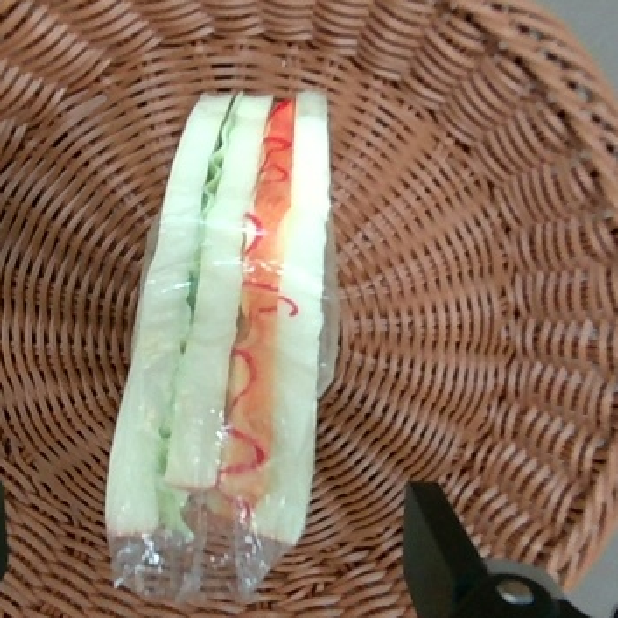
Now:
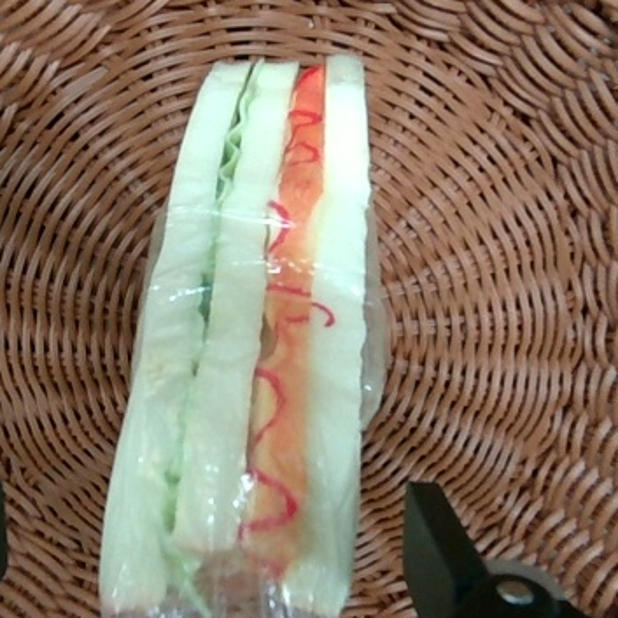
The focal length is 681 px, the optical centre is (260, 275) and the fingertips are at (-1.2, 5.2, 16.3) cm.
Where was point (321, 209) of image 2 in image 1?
[288, 220]
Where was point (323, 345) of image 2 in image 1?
[287, 330]
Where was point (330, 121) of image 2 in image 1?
[297, 147]
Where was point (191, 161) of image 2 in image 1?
[181, 178]
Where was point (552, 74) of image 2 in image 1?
[485, 112]
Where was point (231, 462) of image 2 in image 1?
[213, 416]
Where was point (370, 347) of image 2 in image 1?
[326, 333]
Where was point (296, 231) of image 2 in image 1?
[268, 238]
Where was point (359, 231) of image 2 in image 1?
[320, 240]
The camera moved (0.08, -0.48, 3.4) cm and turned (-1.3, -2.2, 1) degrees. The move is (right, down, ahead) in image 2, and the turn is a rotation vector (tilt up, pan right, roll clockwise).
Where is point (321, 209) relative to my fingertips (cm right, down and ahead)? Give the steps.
Same point in image 1: (288, 220)
Lens distortion: small
With the camera's turn undone = (288, 220) rotated by (1.3, 2.2, -1) degrees = (313, 204)
Parallax in x = 313 - 321 = -8 px, too small to triangulate
Depth ≈ 16.6 cm
Right of the camera = (x - centre x) * depth / focal length = (321 - 260) * 16.6 / 681 = 1.5 cm
Down from the camera = (y - centre y) * depth / focal length = (209 - 275) * 16.6 / 681 = -1.6 cm
From the fingertips = (right, down, depth) - fingertips = (1.5, -1.6, 16.6) - (-1.2, 5.2, 16.3) = (2.7, -6.8, 0.3) cm
Between the fingers? no
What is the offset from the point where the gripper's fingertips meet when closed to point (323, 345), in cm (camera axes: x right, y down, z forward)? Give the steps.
Same point in image 1: (287, 330)
Lens distortion: small
With the camera's turn undone = (287, 330) rotated by (1.3, 2.2, -1) degrees = (314, 314)
Parallax in y = 314 - 345 = -31 px
Pixels from centre = 314 - 275 = 39 px
Depth = (focal length * move down - pixels from centre * move ahead) / parallax = (681 * (-0.48) - 39 * 3.4) / (-31) = (-326.88 - 132.6) / (-31) = -459.48 / (-31) = 14.8 cm
Right of the camera = (x - centre x) * depth / focal length = (323 - 260) * 14.8 / 681 = 1.4 cm
Down from the camera = (y - centre y) * depth / focal length = (345 - 275) * 14.8 / 681 = 1.5 cm
From the fingertips = (right, down, depth) - fingertips = (1.4, 1.5, 14.8) - (-1.2, 5.2, 16.3) = (2.6, -3.7, -1.5) cm
Between the fingers? no
